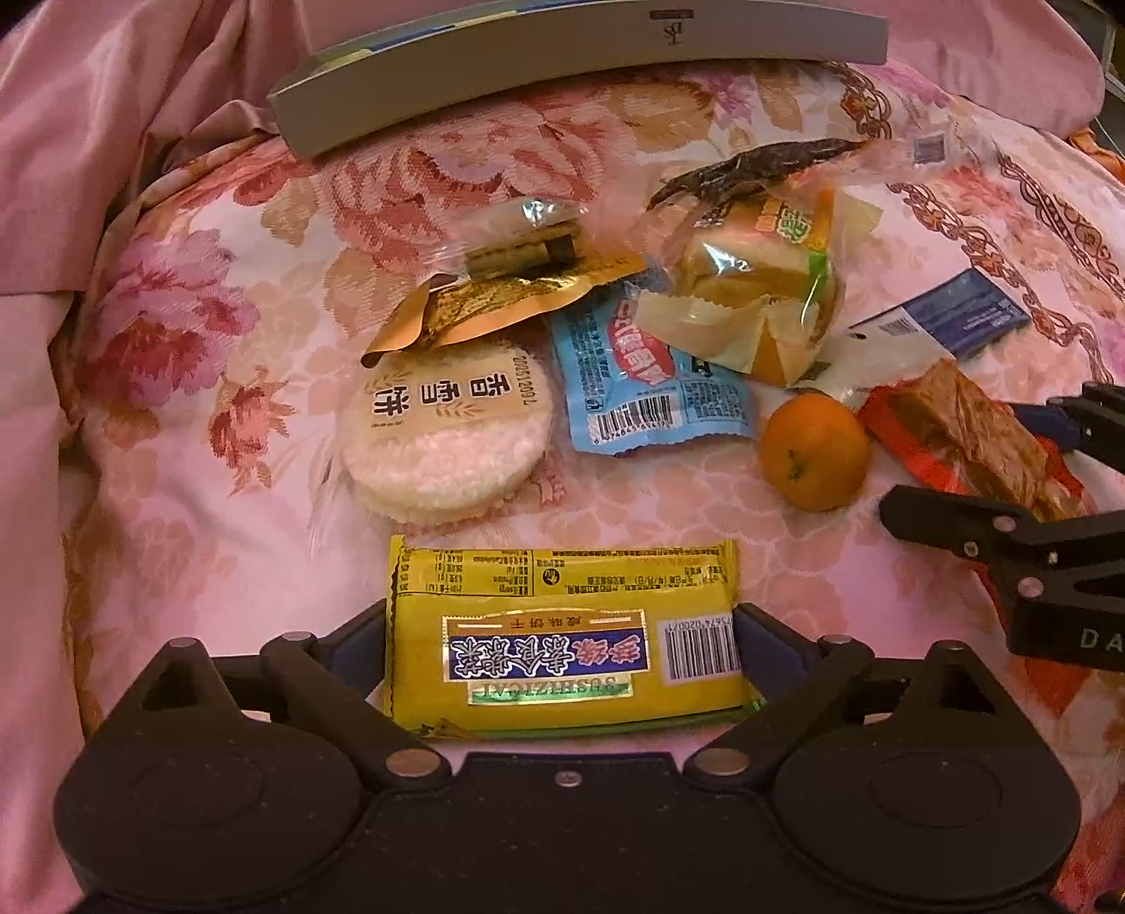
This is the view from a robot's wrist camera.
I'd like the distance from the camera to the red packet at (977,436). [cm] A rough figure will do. The red packet at (977,436) sits about 14cm away.
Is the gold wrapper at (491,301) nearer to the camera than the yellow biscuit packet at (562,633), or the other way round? The yellow biscuit packet is nearer.
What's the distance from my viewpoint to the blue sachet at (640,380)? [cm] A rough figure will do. Roughly 18cm.
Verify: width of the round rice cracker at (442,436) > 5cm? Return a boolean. True
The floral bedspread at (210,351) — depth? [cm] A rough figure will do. Its depth is about 19cm.
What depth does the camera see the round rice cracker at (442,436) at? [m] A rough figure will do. 0.16m from the camera.
